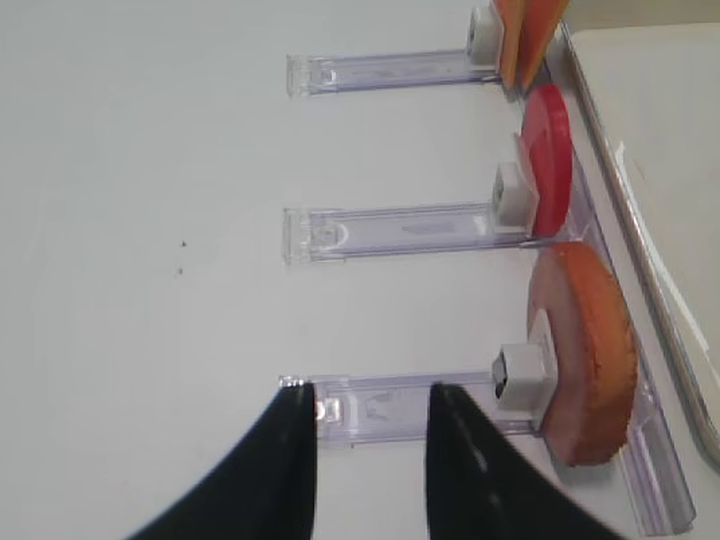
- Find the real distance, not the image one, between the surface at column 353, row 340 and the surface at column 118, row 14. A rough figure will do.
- ~33 centimetres
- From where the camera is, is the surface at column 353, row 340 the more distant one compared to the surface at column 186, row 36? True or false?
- False.
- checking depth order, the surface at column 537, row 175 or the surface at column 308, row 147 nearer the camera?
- The surface at column 537, row 175, it seems.
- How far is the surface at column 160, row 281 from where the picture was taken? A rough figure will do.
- 37 centimetres from the camera.
